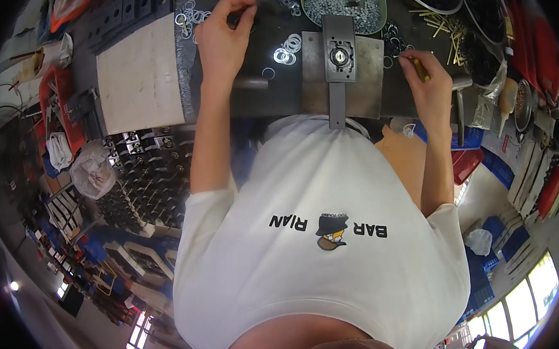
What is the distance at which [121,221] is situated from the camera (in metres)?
1.16

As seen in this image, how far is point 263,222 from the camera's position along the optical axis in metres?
0.26

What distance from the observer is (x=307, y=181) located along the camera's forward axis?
0.30 m

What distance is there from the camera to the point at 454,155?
930mm

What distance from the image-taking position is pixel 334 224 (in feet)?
0.80

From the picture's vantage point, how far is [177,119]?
38.2cm

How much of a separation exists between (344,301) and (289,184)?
19.1 cm

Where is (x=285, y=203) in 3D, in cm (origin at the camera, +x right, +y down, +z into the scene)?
(0.9, 4.1, 27.9)

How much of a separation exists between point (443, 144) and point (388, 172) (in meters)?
0.12

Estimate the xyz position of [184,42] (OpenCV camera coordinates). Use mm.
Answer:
(-193, -263, 296)

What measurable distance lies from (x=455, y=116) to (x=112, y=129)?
0.92 meters

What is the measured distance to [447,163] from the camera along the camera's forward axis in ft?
0.85

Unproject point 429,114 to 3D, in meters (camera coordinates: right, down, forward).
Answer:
(0.224, -0.086, 0.223)

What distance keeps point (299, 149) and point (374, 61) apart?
0.723 ft

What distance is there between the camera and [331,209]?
26.5 cm

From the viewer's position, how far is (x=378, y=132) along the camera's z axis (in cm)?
55.4
